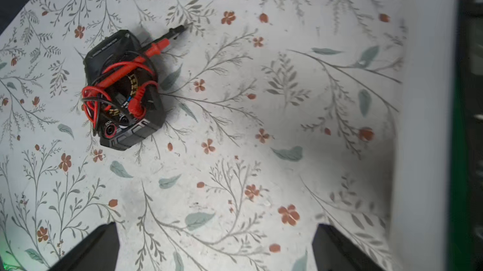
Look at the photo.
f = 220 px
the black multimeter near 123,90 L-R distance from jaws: 9.6 cm left
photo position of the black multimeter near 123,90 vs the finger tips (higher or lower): higher
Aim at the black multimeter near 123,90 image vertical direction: up
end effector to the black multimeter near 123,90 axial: 14.0 cm
